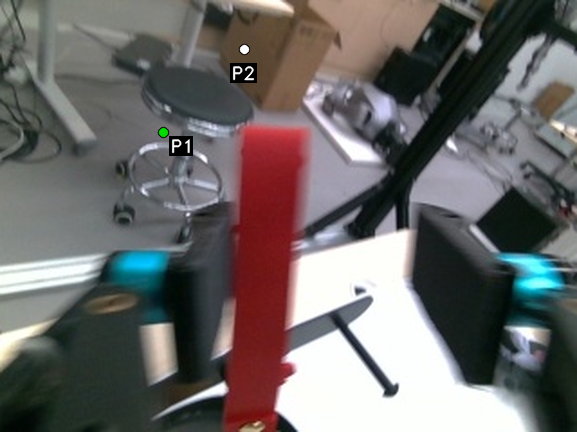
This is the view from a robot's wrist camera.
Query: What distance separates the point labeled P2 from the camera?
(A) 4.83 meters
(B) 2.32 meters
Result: B
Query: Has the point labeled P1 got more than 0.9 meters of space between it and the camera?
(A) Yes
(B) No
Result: A
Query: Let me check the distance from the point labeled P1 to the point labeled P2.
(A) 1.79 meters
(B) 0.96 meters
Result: B
